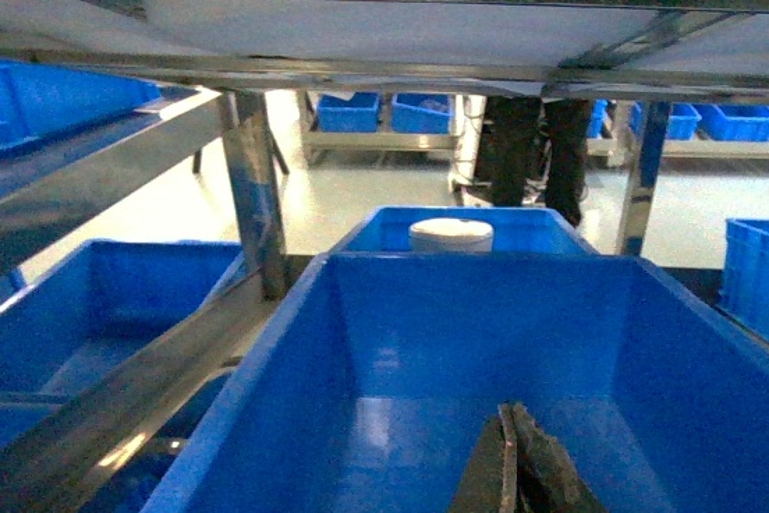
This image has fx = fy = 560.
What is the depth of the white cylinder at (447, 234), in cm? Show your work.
Actual size ≈ 14.2 cm
Edges: (410, 234), (493, 234)
Apparent size = 493 - 410 = 83 px
Distance = focal length × actual size / apparent size = 560 × 14.2 / 83 = 95.8 cm
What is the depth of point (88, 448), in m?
0.549
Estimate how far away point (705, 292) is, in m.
1.056
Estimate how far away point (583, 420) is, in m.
0.612
